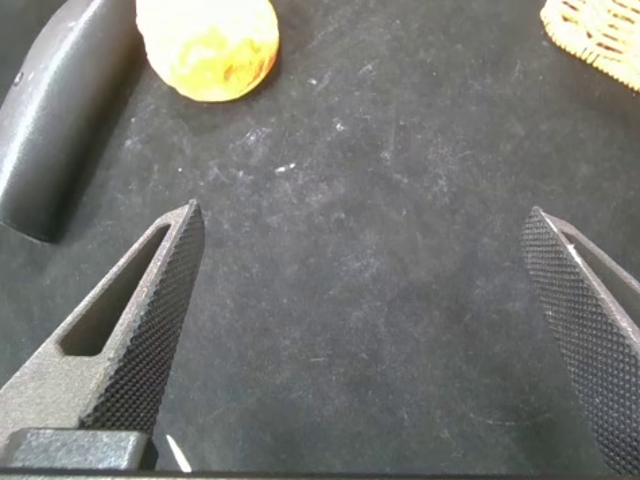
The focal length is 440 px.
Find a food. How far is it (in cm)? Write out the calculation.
Position in the image: (208, 33)
Endpoints: (146, 48), (276, 48)
Size in the image = 276 − 146 = 130 px
Real size ≈ 7.1 cm
Distance from the camera = focal length × real size ÷ size in the image = 440 × 7.1 ÷ 130 = 24.0 cm
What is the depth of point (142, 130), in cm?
26.8
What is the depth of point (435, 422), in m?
0.178
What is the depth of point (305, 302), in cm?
20.7
